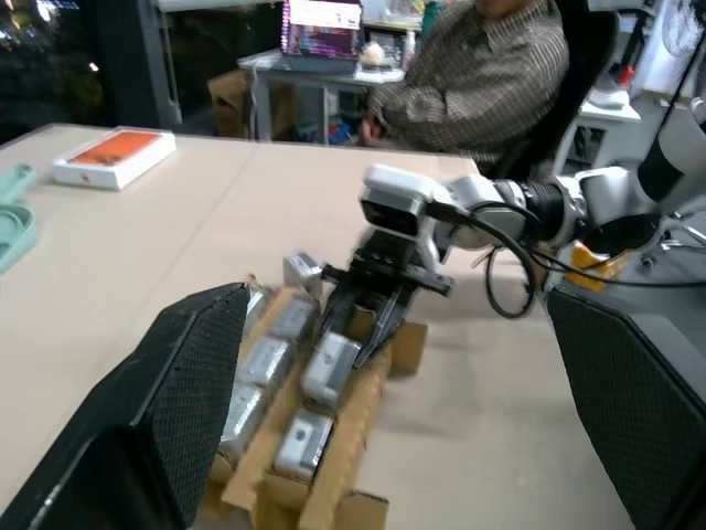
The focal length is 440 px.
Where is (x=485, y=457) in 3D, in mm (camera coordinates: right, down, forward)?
(89, 129, 288)

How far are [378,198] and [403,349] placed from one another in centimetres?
13.0

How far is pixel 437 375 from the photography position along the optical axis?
34.7cm

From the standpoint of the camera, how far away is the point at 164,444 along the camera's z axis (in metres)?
0.062

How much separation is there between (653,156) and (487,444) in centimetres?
28.2

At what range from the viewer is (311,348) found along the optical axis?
326 mm

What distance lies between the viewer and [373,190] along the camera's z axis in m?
0.289

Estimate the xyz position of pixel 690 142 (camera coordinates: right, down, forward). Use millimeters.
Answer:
(262, -96, 333)

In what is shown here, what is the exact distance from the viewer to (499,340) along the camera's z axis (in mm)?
383

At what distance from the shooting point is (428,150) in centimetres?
97.4

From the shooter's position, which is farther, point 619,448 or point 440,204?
point 440,204

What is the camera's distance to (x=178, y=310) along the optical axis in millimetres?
78

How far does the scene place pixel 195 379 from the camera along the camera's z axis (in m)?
0.072

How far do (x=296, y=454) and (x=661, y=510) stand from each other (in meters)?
0.207

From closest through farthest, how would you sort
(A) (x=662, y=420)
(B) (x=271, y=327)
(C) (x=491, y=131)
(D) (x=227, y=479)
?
(A) (x=662, y=420)
(D) (x=227, y=479)
(B) (x=271, y=327)
(C) (x=491, y=131)

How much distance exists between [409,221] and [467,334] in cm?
14.6

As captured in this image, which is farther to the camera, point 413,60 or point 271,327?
point 413,60
